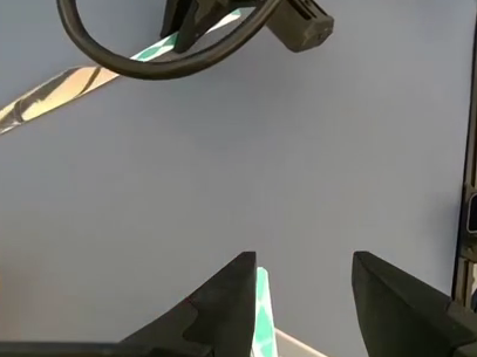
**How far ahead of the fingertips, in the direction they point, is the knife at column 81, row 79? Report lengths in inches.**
7.4

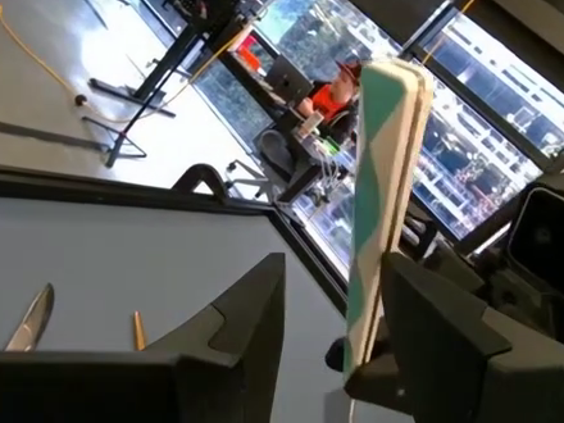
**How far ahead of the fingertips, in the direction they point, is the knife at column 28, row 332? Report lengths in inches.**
5.0

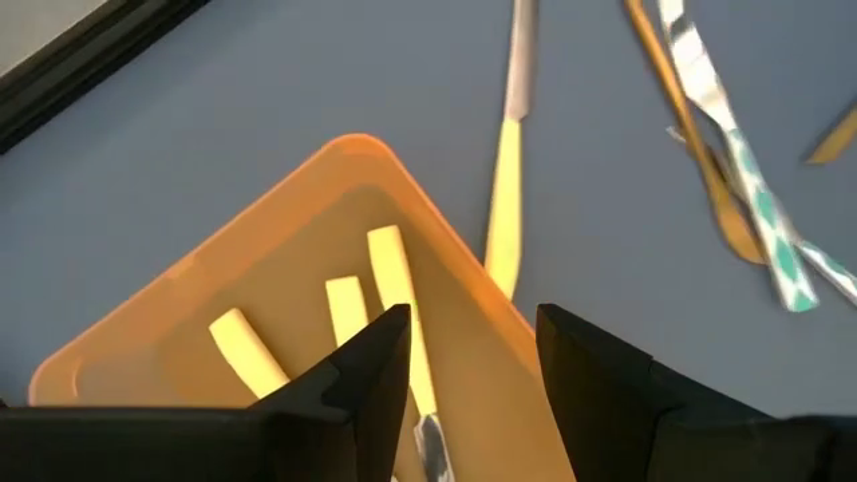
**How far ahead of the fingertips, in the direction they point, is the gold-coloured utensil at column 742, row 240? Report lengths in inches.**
6.3

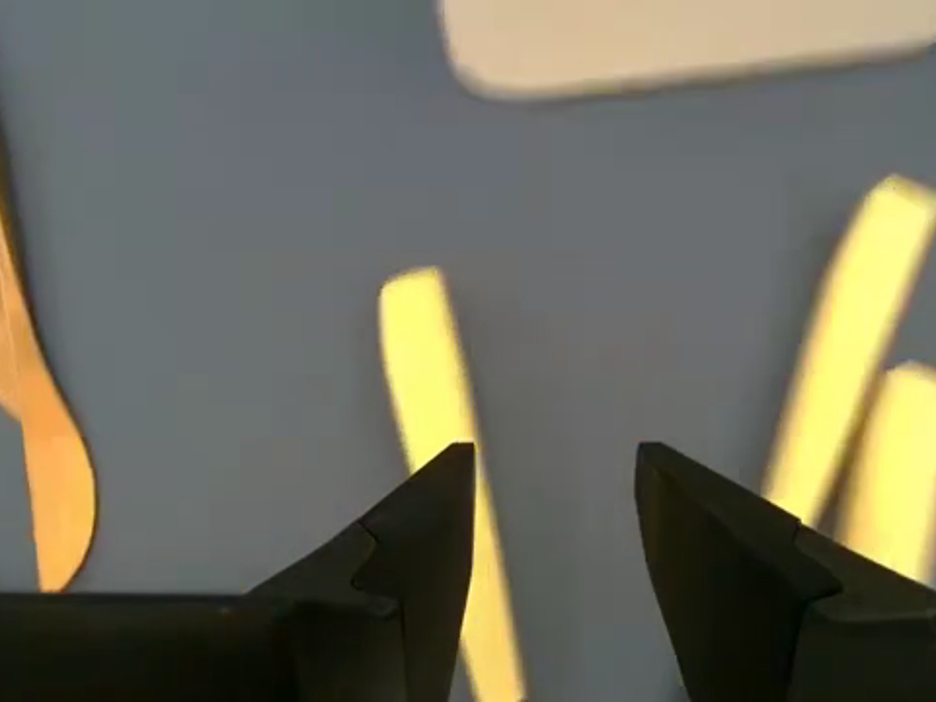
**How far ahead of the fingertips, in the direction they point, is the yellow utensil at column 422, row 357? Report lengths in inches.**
2.3

